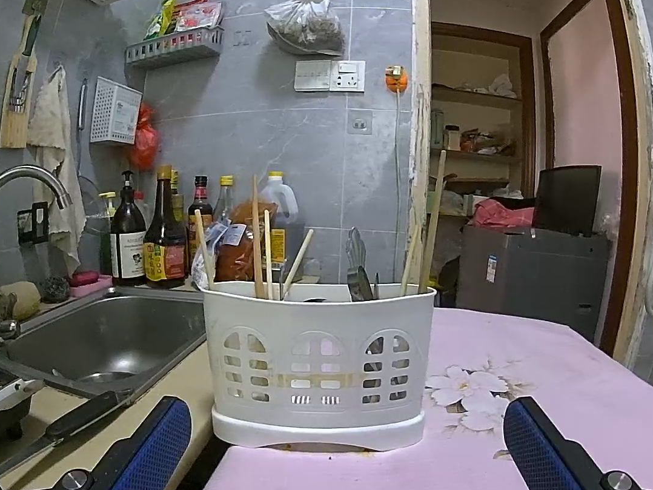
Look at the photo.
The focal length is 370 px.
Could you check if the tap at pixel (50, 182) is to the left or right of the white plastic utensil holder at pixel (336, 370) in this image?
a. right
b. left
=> b
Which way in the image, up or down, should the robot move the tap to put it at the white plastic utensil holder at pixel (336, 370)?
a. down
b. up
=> a
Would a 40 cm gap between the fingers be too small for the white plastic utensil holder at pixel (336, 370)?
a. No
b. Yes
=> a
